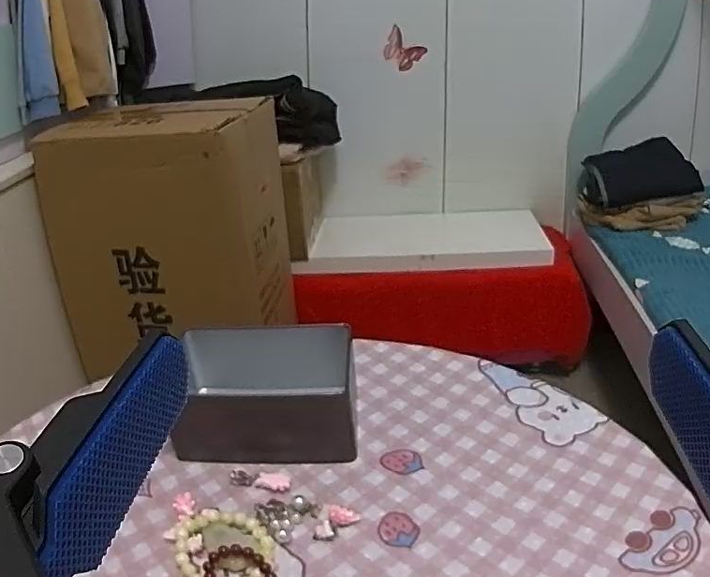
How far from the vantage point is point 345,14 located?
1.506 m

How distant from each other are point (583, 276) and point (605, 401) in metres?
0.362

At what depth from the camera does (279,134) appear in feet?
4.663

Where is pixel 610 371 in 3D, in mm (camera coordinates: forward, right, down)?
(1570, 731, 266)

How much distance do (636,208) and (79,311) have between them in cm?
139.0

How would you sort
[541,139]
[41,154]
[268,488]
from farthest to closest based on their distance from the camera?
[541,139] → [41,154] → [268,488]

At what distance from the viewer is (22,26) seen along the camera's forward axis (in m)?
1.017

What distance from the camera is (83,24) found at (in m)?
1.135

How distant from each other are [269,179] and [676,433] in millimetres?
1155

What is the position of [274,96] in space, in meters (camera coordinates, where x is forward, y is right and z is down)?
(1.334, -0.199, -0.457)

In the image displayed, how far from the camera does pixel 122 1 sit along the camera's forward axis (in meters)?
1.321

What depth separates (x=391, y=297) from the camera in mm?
1479

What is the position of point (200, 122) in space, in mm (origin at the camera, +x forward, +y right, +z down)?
(1018, -291, -298)

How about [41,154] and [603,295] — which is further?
[603,295]

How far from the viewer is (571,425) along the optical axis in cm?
43.5

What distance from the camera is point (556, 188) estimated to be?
1688mm

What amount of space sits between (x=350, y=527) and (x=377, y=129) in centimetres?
143.1

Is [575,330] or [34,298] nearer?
[34,298]

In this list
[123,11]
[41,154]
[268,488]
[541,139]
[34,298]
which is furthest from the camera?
[541,139]

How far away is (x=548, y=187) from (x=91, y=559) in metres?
1.768

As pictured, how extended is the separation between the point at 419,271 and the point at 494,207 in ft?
1.342

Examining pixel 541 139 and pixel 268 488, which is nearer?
pixel 268 488

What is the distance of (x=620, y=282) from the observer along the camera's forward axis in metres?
1.250
